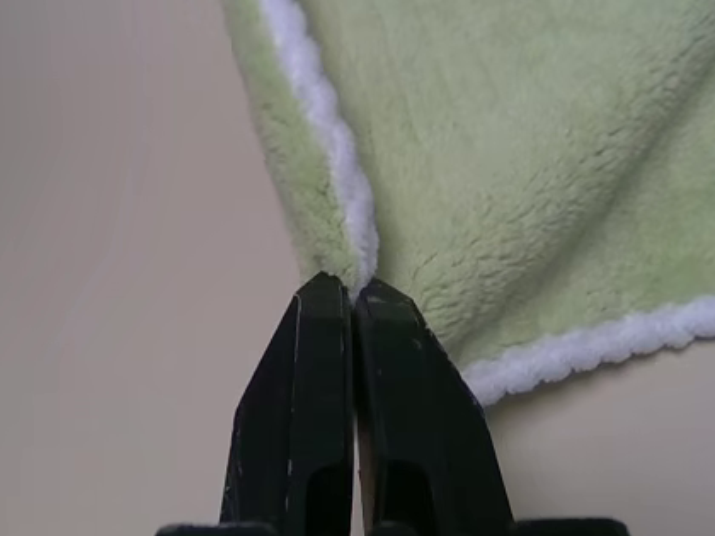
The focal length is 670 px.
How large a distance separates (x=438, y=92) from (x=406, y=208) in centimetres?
3.7

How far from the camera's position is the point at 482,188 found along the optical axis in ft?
0.547

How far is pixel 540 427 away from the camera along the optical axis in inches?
6.82

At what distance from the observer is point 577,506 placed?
0.170m

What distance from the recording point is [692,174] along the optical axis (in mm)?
180

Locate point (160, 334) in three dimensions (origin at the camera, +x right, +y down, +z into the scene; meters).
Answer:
(-0.053, 0.018, 0.178)

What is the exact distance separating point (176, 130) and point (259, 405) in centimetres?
12.9

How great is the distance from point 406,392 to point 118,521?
10.6 cm

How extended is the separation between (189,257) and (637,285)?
0.115m

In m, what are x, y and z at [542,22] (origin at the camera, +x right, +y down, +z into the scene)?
(0.051, -0.068, 0.189)

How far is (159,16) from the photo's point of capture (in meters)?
0.209

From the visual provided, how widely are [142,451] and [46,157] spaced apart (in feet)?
0.305

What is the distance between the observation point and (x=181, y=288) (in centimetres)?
18.2

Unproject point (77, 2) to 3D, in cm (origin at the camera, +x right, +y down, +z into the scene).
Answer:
(-9.3, -8.9, 21.0)

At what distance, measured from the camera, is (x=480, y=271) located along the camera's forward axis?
6.19 inches

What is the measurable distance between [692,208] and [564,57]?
51 mm

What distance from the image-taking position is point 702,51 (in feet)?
0.613

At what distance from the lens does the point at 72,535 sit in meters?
0.161
